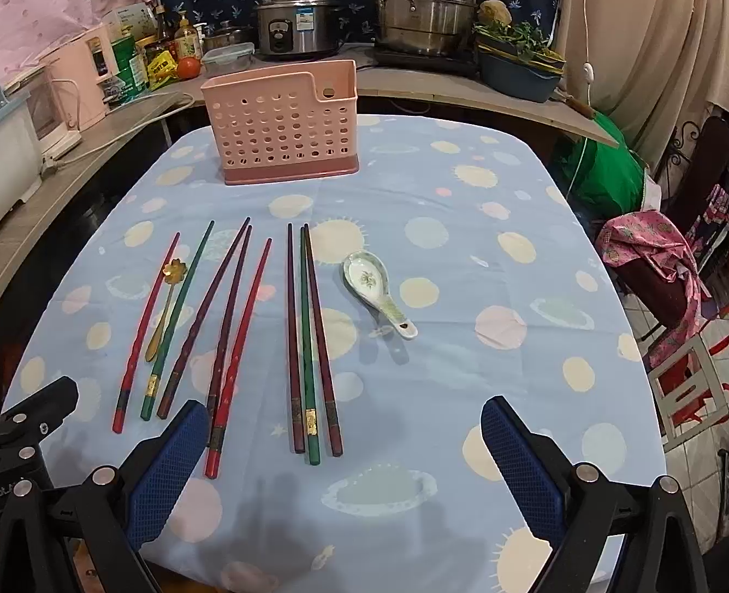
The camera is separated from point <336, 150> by 40.3 centimetres.
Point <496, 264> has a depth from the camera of 32.5 centimetres.
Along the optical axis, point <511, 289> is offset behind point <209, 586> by 16.2 centimetres.
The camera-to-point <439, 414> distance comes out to 23.1 centimetres.
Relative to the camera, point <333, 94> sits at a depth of 39.0 centimetres.
